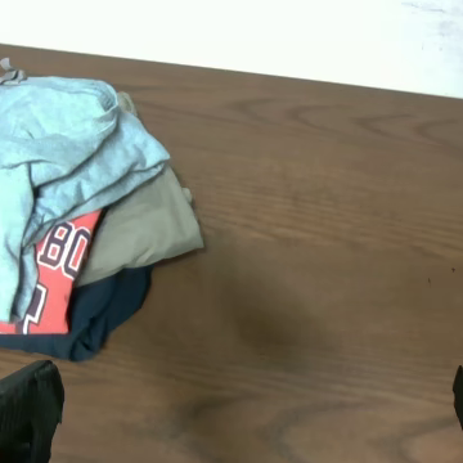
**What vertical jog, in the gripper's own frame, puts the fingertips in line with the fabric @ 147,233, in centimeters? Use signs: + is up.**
-10.9

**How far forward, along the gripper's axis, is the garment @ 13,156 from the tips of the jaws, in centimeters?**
24.3

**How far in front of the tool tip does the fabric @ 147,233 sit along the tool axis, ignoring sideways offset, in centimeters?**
29.6

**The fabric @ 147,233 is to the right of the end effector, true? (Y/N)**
N

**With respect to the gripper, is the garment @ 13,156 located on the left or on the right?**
left

